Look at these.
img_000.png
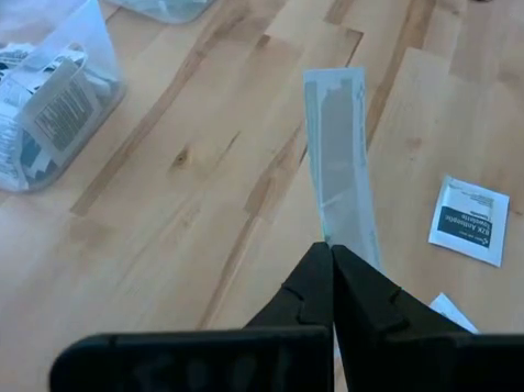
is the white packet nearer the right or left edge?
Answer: Right
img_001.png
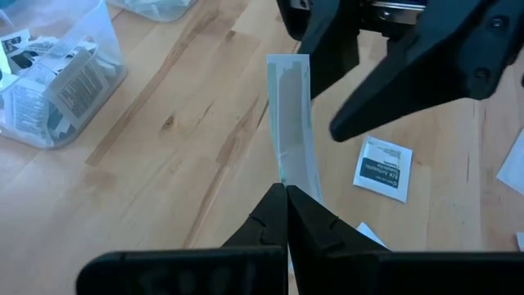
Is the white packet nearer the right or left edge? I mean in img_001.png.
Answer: Right
